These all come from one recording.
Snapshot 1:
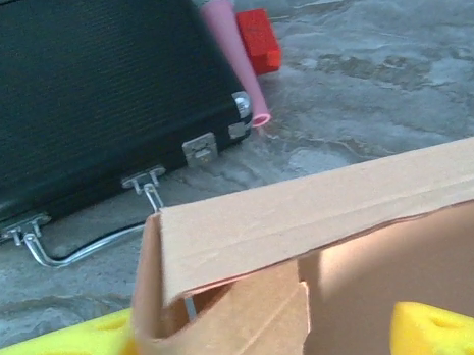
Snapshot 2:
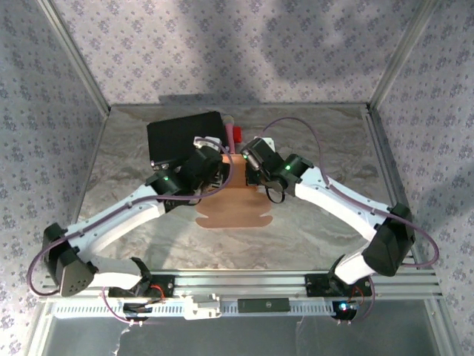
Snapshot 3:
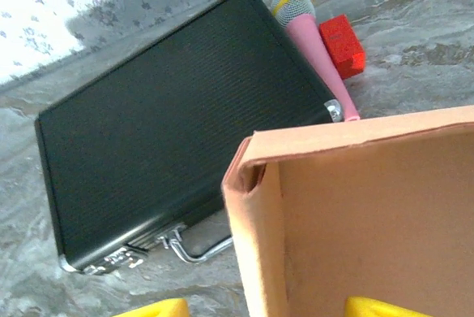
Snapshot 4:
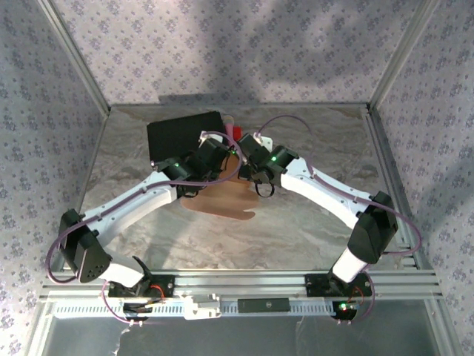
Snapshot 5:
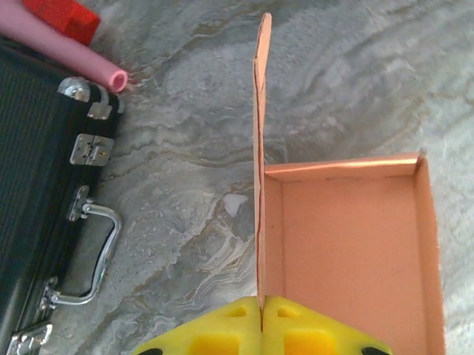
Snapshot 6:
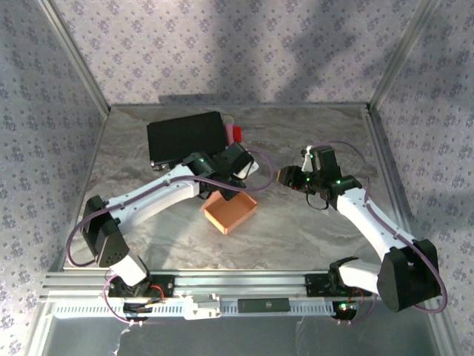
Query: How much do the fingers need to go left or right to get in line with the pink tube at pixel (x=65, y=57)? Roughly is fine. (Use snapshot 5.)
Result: left: 18 centimeters
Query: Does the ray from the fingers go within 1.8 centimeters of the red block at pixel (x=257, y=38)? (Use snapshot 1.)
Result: no
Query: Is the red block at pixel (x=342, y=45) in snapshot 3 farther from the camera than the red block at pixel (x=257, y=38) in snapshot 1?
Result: no
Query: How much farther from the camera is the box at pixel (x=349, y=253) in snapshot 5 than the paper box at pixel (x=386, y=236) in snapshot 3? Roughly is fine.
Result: 11 centimeters
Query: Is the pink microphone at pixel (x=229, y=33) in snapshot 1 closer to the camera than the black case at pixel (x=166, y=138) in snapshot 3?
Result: no
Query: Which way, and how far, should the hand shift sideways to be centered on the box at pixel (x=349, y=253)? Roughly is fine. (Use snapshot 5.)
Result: right: 7 centimeters
